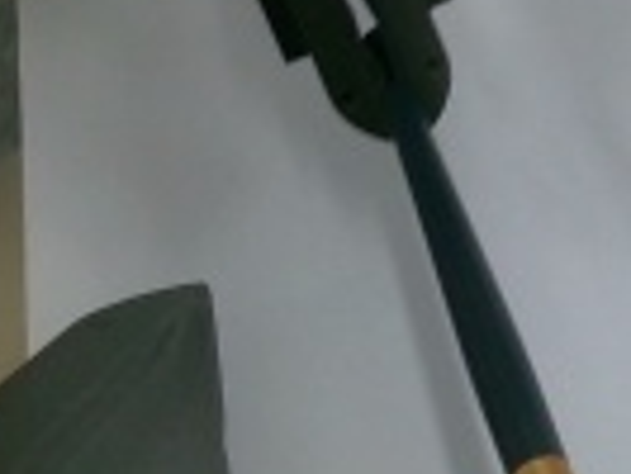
Query: For this photo, is the spot at pixel (462, 272) or the spot at pixel (514, 73) closer to the camera? Tell me briefly.
Result: The spot at pixel (462, 272), it seems.
Query: How far do you reckon the spot at pixel (524, 277) is from the spot at pixel (500, 168)? Tell me briefly.
Result: ~2.8cm
Query: Is the spot at pixel (438, 234) nearer to the camera than the spot at pixel (500, 168), or the other way round? Tell me briefly.
Result: Going with the spot at pixel (438, 234).
Query: In this picture, how far from the camera is the spot at pixel (491, 173)? Tell me briefly.
Result: It's about 22.9cm away.
Query: Guess how far the spot at pixel (476, 78) is from the lens. Tell me briefly.
Result: Looks like 24.2cm.
Query: Using depth, how far is the spot at pixel (514, 73) from the spot at pixel (462, 272)? Tell me briefly.
Result: Best guess: 10.6cm.
Query: Is the spot at pixel (524, 277) at less than 52cm from the camera? Answer yes or no.
Result: yes
Query: Judging from the image, how far is the spot at pixel (438, 234) from the spot at pixel (491, 173)? Tell me briefly.
Result: I'd say 7.9cm.
